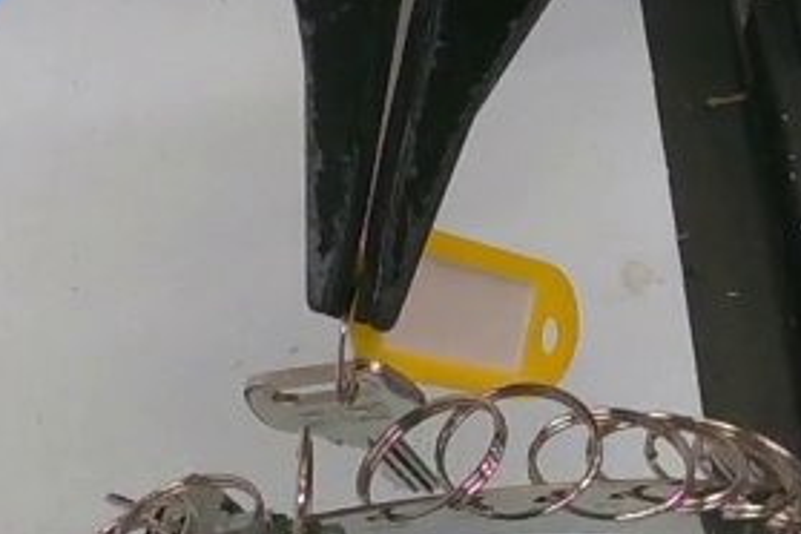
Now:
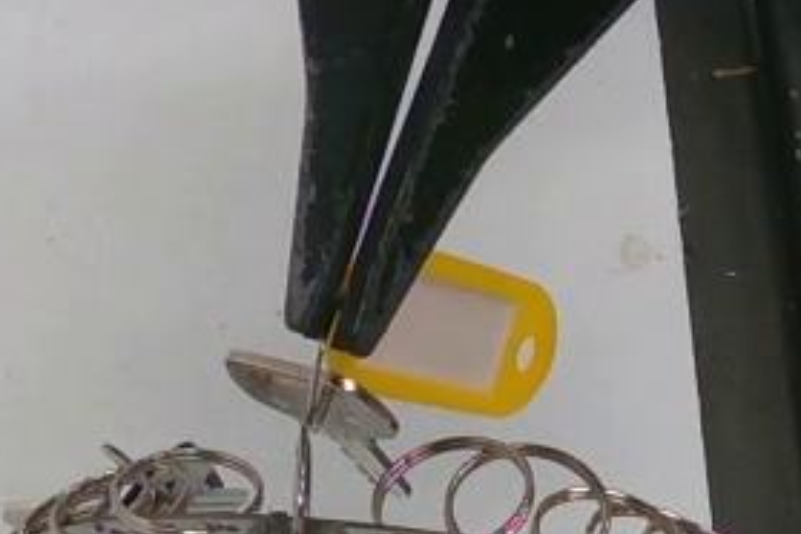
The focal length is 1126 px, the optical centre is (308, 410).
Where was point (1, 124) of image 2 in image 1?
[25, 182]
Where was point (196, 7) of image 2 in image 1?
[206, 62]
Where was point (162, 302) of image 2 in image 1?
[181, 344]
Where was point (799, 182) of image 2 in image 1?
[794, 202]
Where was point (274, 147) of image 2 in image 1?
[284, 192]
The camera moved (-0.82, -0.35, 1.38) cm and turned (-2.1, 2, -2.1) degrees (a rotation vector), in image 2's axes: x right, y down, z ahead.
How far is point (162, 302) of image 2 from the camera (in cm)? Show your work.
Same point in image 1: (181, 344)
Lens distortion: small
Without the rotation = (181, 344) rotated by (2.1, -2, 2.1) degrees = (144, 297)
Disparity in x = 144 - 162 = -18 px
Pixels from centre = 144 - 308 = -164 px
Depth = (focal length * move right - pixels from centre * move ahead) / disparity = (1126 * (-0.82) - (-164) * 1.38) / (-18) = (-923.32 - (-226.32)) / (-18) = -697 / (-18) = 38.7 cm
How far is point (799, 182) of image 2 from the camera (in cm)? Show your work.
Same point in image 1: (794, 202)
Lens distortion: small
Without the rotation = (794, 202) rotated by (2.1, -2, 2.1) degrees = (759, 180)
Disparity in x = 759 - 799 = -40 px
Pixels from centre = 759 - 308 = 451 px
Depth = (focal length * move right - pixels from centre * move ahead) / disparity = (1126 * (-0.82) - 451 * 1.38) / (-40) = (-923.32 - 622.38) / (-40) = -1545.7 / (-40) = 38.6 cm
